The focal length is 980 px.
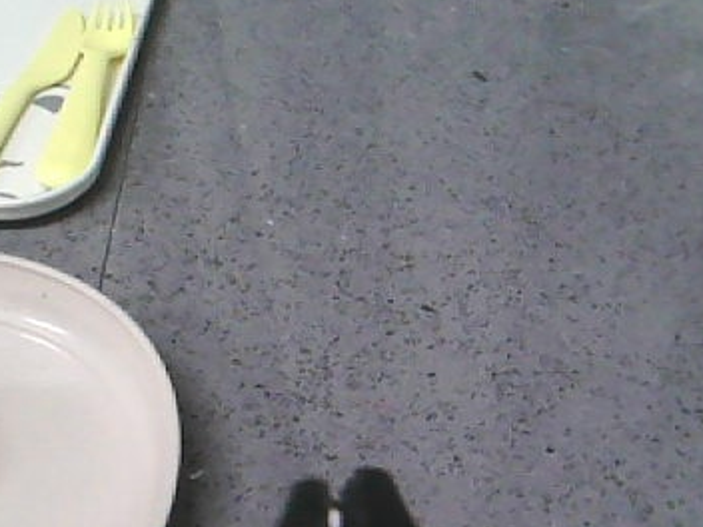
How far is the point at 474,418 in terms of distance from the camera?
326 mm

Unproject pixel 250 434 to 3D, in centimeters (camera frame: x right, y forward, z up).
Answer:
(-3.3, 32.0, -5.6)

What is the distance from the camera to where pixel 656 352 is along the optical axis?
35.0cm

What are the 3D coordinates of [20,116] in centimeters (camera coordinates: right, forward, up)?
(-15.1, 44.9, 6.7)

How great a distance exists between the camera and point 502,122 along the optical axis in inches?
18.17

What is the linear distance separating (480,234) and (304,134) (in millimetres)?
102

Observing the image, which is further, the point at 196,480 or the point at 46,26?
the point at 46,26

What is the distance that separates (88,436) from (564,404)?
0.16 m

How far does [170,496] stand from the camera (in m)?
0.27

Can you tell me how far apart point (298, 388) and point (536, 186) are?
15.2 centimetres

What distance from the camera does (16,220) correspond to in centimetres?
40.1

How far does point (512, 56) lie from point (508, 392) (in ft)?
0.76

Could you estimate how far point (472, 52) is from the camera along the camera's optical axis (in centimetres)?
51.2

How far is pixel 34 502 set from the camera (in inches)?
11.62

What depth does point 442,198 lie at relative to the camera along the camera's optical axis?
0.42 metres

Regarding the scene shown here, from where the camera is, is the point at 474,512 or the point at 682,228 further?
the point at 682,228

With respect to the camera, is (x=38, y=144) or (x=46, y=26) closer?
(x=38, y=144)

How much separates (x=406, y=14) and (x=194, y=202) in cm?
19.7

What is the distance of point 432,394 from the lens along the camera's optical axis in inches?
13.11

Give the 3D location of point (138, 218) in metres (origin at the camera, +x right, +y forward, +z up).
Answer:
(-0.088, 0.404, 0.018)

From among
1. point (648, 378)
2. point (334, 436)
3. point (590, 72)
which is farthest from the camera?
point (590, 72)

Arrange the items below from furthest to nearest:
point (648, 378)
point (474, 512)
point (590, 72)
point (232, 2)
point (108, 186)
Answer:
point (232, 2) → point (590, 72) → point (108, 186) → point (648, 378) → point (474, 512)

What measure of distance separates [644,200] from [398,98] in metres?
0.13
